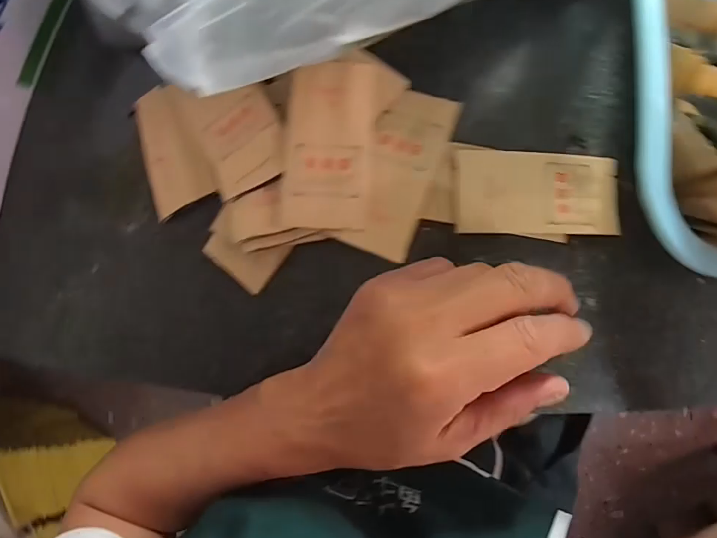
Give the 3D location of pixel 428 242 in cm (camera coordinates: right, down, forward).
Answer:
(4.4, -1.7, 28.7)

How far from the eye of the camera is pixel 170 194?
1.002 ft

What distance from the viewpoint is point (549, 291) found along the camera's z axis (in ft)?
0.601

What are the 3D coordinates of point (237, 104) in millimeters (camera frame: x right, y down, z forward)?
(-83, -111, 287)

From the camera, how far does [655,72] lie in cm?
17.8

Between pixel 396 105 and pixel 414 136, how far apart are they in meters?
0.025

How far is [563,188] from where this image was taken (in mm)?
265

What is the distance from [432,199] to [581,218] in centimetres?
9.6

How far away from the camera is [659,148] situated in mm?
180

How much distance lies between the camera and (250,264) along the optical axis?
11.38 inches

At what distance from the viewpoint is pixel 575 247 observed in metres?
0.269

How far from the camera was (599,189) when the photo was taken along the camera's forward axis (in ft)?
0.852

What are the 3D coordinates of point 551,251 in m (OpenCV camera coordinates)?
(0.123, -0.012, 0.273)

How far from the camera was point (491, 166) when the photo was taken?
269 millimetres
